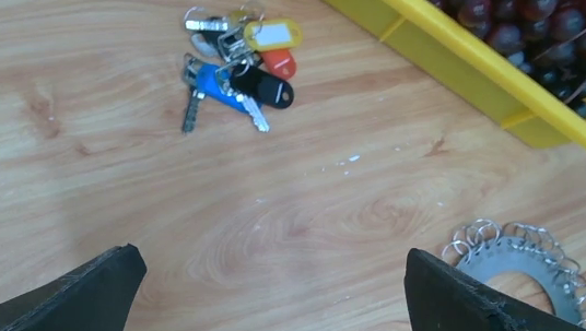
* **larger camera distance point <488, 219> or point <283, 241>:** point <488, 219>
* **spatial distance point <114, 222> to point <0, 113>:** 93 mm
* **viewer distance to point <0, 113>:** 275 mm
* **more remote of point <32, 322> and point <519, 97>:** point <519, 97>
* **true distance point <32, 322> to point <519, 97>:** 343 mm
* **range to point <274, 287>:** 308 mm
